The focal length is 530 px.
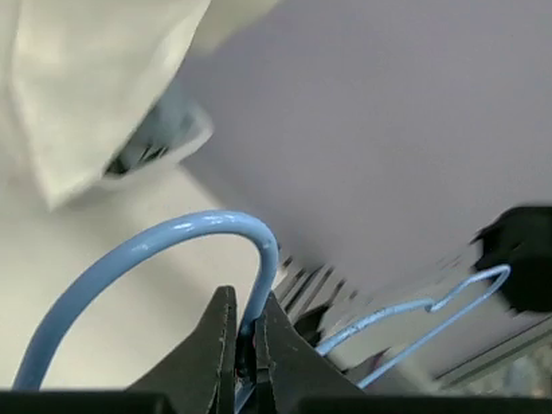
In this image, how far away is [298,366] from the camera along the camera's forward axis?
0.088 metres

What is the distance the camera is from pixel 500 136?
2.464 ft

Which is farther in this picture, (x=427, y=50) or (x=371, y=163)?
(x=371, y=163)

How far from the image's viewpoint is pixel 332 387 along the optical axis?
7.8 cm

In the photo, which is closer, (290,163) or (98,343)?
(98,343)

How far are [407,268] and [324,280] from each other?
14.2 centimetres

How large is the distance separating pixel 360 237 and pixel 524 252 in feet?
1.496

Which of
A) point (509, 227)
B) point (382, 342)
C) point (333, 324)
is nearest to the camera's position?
point (509, 227)

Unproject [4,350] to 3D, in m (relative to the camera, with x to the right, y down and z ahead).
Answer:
(-0.276, 0.145, 0.513)

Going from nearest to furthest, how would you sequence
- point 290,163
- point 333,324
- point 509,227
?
1. point 509,227
2. point 333,324
3. point 290,163

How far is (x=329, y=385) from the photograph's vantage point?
0.079 metres

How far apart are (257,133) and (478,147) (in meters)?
0.353

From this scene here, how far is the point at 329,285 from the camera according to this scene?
35.97 inches

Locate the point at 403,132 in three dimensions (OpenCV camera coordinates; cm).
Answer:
(19.1, -11.2, 80.1)

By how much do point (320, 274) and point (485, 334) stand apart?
0.944 ft

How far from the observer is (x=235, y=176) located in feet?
3.110

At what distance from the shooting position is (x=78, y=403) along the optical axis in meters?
0.033

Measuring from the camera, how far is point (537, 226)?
1.540 ft

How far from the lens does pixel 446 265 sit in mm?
523

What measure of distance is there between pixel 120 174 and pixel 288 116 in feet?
1.034

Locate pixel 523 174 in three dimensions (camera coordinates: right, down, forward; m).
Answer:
(0.352, -0.046, 0.759)

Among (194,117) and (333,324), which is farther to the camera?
(194,117)
